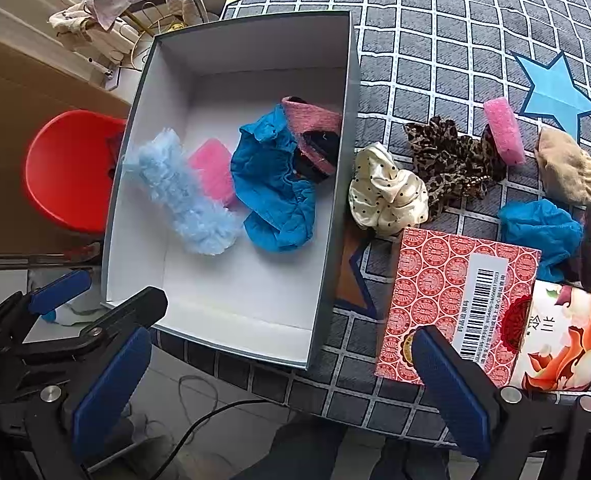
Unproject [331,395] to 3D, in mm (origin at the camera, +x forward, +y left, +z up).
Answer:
(285, -37, -154)

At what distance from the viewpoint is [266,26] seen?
0.791 ft

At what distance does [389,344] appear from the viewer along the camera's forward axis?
0.478 feet

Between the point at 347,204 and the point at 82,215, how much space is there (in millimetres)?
586

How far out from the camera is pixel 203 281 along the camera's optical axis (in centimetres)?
33.4

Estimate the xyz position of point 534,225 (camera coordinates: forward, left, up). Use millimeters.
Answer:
(200, -191, 11)

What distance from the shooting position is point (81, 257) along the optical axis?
33.34 inches

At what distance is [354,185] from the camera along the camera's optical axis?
0.275 metres

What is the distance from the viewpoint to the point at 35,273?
33.95 inches

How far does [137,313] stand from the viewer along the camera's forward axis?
14.3 centimetres

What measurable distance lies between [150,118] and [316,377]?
0.310m

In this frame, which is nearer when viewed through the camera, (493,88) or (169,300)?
(493,88)

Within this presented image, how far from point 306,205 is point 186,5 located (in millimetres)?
932

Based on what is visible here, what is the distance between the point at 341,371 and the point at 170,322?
0.167 m

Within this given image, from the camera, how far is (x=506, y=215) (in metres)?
0.221

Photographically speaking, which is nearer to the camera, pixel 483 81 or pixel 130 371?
pixel 130 371

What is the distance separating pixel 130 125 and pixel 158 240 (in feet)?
0.437

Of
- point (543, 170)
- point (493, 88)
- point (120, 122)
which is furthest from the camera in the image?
point (120, 122)

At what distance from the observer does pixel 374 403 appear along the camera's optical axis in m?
0.273

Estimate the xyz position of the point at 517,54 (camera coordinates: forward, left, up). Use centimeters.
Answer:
(25.1, -26.0, 21.1)

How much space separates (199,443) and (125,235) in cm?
100.4

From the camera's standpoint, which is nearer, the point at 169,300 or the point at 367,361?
the point at 367,361

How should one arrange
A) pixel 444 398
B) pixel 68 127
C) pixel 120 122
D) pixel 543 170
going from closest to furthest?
pixel 444 398 → pixel 543 170 → pixel 68 127 → pixel 120 122
